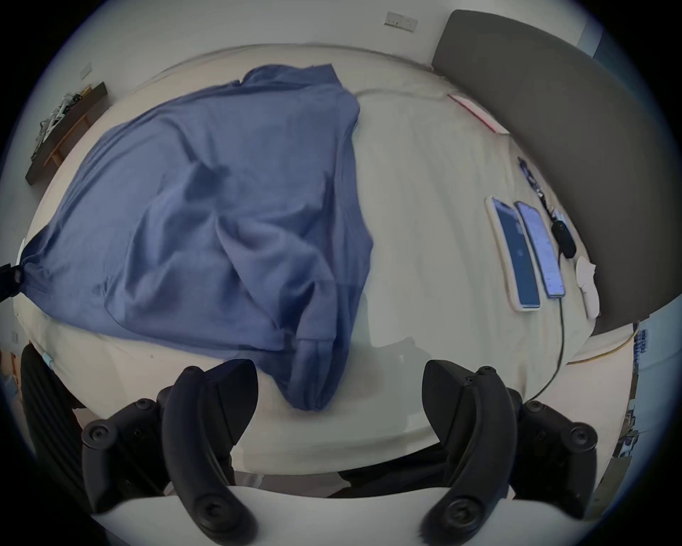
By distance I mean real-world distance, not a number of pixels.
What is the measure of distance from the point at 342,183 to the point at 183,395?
20.4 centimetres

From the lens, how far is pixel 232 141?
0.622 feet

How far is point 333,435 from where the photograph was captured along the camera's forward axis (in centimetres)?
10.9

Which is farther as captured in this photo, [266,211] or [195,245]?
[266,211]

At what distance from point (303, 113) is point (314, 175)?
0.128m

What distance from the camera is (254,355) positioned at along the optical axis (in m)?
0.133

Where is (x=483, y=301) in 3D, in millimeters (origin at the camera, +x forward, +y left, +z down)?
(163, -139, 27)

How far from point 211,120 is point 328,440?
40.0cm

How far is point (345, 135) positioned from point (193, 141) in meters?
0.203

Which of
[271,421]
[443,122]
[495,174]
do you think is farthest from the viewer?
[443,122]

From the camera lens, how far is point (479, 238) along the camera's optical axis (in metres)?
0.188

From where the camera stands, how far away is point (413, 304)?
15.0 cm

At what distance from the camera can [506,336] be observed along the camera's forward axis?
0.155 m

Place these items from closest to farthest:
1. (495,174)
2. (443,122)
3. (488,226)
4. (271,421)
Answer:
(271,421) < (488,226) < (495,174) < (443,122)

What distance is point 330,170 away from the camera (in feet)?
0.630

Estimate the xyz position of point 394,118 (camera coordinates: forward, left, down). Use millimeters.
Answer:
(261, -88, -254)

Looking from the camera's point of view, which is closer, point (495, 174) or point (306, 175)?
point (306, 175)

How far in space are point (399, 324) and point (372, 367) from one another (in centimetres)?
3.8

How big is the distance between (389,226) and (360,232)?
2.9cm

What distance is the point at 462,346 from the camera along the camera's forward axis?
145 mm

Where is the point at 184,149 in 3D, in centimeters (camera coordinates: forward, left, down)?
(17.7, 20.5, -16.2)

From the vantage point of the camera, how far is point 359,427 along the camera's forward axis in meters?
0.113

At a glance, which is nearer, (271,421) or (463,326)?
(271,421)
